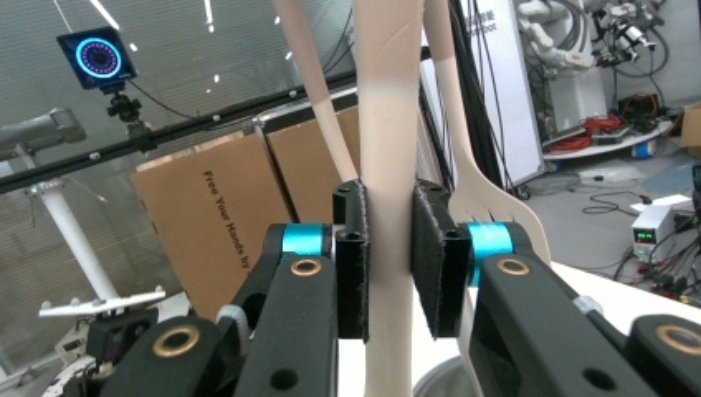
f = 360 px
**Question:** How much farther away does the spot at column 544, row 68 sit than the spot at column 433, row 310 (feet)? Return JSON.
**Answer:** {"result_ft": 8.0}

**Question:** Please compute the straight-line distance between the spot at column 38, row 288 and the spot at column 544, row 68. I need it in feet. Return JSON.
**Answer:** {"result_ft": 12.2}

**Question:** Kindly provide the distance between the spot at column 433, row 310 and the spot at column 285, row 50. I need it in feet. Return JSON.
**Answer:** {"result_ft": 9.5}

**Question:** how far away is the spot at column 285, row 50 from the camera in this shot
I need it in feet. Return JSON.
**Answer:** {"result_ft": 8.8}

